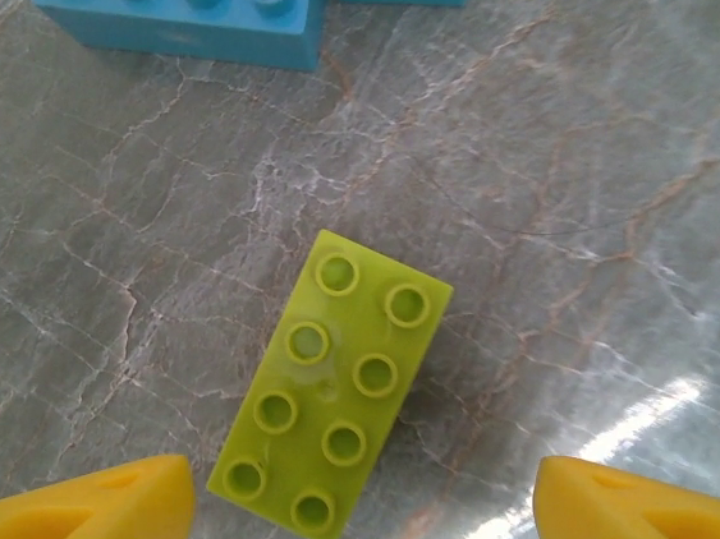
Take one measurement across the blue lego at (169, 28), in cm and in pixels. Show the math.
Real size ≈ 6.4 cm
Edge pixels: (63, 28), (321, 28)
Size in pixels = 321 - 63 = 258 px
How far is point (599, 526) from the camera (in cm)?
7.1
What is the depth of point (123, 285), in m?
0.131
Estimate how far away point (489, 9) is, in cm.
12.6
